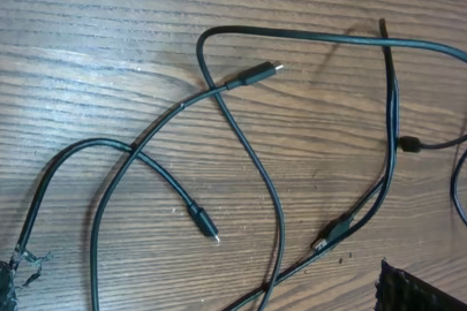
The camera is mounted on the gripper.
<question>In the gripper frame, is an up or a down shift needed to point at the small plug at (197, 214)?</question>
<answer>down</answer>
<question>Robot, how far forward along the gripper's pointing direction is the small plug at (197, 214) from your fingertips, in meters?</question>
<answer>0.141 meters</answer>
